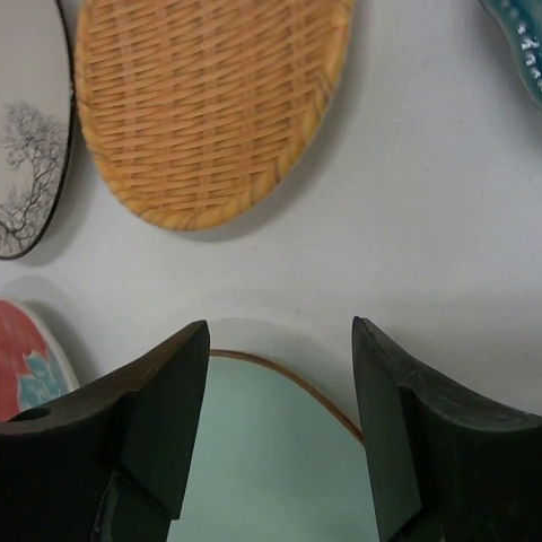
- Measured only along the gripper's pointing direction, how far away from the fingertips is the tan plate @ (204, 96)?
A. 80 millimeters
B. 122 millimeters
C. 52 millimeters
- B
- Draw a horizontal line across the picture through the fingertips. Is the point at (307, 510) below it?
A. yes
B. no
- A
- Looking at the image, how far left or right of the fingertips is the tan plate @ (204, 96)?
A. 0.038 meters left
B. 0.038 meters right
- A
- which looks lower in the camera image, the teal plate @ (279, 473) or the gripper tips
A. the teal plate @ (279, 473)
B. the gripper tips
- A
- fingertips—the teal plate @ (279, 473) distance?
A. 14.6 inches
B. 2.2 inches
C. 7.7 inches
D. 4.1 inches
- D
